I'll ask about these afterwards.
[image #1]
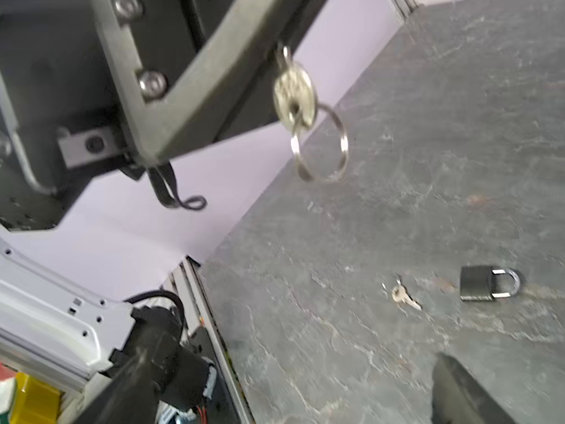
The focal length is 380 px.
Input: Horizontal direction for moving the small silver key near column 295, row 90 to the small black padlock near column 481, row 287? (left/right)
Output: right
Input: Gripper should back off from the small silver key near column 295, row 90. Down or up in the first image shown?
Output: down
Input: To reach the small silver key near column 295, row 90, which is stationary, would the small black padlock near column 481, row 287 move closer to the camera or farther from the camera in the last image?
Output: closer
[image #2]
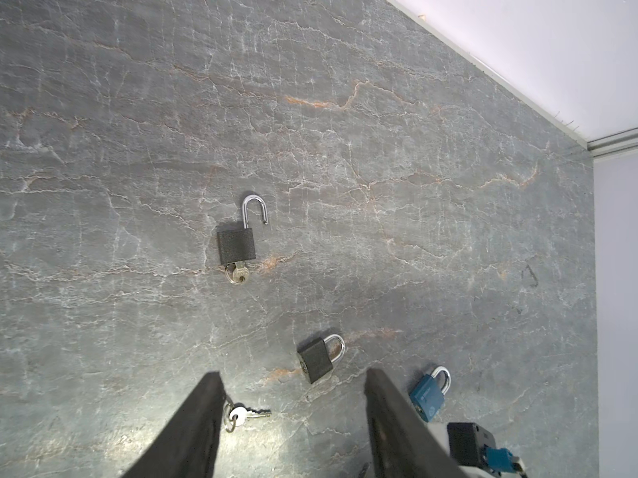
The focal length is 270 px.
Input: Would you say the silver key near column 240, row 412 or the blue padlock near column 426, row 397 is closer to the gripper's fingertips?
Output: silver key
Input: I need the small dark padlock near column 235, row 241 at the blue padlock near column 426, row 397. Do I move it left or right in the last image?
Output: right
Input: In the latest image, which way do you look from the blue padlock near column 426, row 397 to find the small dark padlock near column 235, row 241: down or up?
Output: up
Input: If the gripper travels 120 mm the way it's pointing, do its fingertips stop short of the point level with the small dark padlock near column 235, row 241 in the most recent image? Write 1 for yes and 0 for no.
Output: 1
